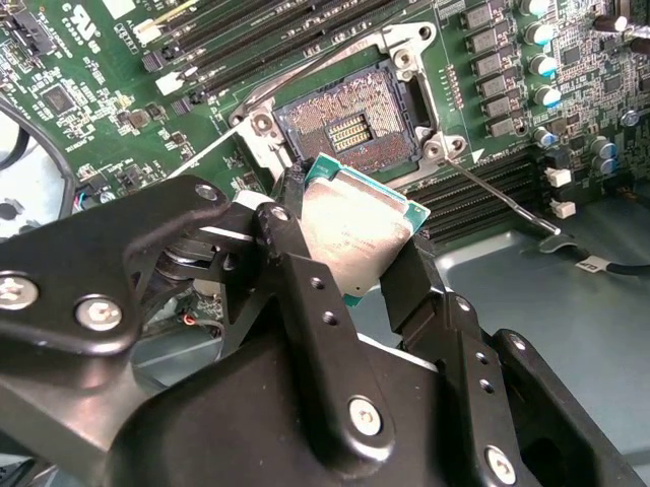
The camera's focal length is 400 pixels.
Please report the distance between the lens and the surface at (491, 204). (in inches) 8.7 in
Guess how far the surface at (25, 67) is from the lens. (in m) 0.183 m
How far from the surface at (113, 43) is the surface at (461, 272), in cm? 21.1 cm
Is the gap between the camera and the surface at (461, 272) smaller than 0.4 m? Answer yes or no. yes
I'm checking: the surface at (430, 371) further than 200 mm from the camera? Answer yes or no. no
